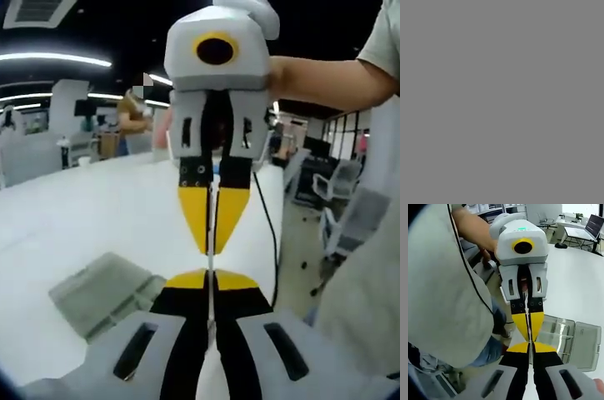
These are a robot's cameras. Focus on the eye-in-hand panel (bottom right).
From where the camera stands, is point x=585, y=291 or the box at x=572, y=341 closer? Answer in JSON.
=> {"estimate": "box at x=572, y=341"}
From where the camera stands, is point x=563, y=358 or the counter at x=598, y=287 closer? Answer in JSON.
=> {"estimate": "point x=563, y=358"}
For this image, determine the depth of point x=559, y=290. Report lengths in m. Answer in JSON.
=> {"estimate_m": 0.334}
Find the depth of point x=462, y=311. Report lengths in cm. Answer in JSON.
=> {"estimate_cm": 20.6}
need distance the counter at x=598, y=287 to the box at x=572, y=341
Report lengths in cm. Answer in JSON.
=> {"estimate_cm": 32.6}
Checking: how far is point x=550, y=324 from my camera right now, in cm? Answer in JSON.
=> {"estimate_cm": 28.2}
